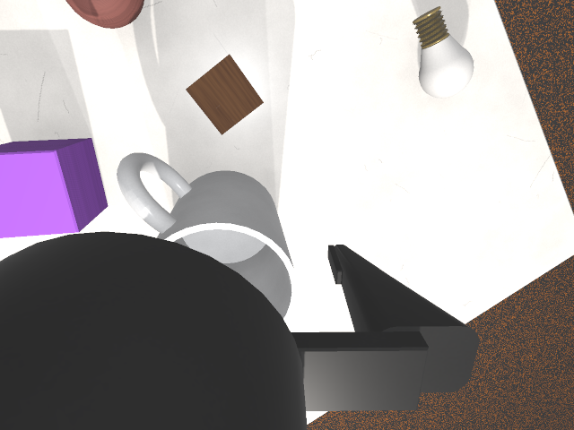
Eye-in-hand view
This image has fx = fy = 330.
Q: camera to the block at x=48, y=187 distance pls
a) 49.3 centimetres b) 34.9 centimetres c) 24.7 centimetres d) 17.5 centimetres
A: d
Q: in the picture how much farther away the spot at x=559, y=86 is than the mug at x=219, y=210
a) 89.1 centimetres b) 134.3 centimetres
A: a
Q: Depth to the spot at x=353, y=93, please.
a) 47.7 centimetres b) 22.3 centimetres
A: b
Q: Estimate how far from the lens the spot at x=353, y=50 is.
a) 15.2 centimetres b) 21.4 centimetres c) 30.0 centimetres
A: b
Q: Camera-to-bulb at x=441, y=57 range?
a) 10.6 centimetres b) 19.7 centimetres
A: b
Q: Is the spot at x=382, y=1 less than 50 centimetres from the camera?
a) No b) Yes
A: b
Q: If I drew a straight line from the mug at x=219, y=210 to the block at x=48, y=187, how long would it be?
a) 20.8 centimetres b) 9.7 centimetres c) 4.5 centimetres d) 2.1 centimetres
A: b
